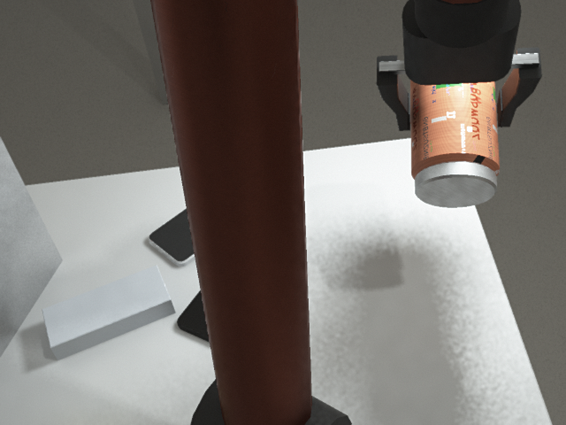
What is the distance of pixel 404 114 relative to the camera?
0.607 metres

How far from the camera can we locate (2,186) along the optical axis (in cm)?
72.1

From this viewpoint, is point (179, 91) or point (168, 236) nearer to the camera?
point (179, 91)

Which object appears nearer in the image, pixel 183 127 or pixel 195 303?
pixel 183 127

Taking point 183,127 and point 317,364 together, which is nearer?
point 183,127

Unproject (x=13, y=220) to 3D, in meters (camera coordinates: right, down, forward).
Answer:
(-0.285, 0.008, 0.745)

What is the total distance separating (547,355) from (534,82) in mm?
1140

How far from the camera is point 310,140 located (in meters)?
2.157

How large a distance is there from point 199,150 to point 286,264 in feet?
0.289

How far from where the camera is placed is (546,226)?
1.801 metres

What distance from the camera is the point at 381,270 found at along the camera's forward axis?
0.774 meters

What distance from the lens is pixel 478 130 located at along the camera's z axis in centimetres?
59.2

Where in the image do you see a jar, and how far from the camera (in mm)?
[454,143], 586 mm

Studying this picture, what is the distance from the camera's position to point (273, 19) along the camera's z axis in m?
0.297

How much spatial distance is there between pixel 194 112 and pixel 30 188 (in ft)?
2.271

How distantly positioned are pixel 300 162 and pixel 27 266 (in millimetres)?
516

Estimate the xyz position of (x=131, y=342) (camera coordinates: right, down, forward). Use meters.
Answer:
(-0.160, 0.137, 0.744)

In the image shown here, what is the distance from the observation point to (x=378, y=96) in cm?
227.4
